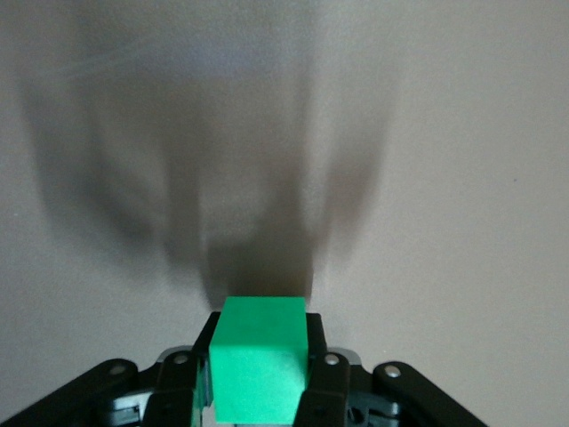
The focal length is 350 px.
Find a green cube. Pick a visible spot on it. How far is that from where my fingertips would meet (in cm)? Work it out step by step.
Where the fingertips would meet: at (265, 347), depth ≈ 16.4 cm
Green cube: at (260, 370), depth ≈ 11.7 cm
Forward = object depth - fingertip depth = 11.7 - 16.4 = -4.7 cm
Right of the fingertips ≈ 0.1 cm
Down from the fingertips ≈ -1.0 cm
Distance = √(forward² + right² + down²) = √((-4.7)² + 0.1² + (-1.0)²) = 4.8 cm
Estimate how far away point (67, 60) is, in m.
0.120
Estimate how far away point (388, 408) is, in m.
0.103
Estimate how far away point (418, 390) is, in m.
0.100
